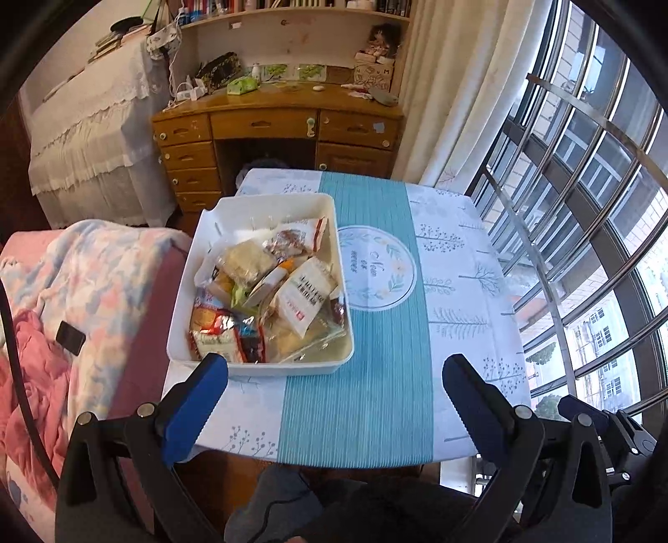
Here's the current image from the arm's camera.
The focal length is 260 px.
A straight line from the small table at (x=459, y=267) to the spot at (x=471, y=156) would be 30.9 cm long.
From the look of it, the spot at (x=503, y=305) is 46.8 cm from the camera.
Comparing the spot at (x=159, y=274) and the spot at (x=478, y=133), the smaller distance from the camera belongs to the spot at (x=478, y=133).
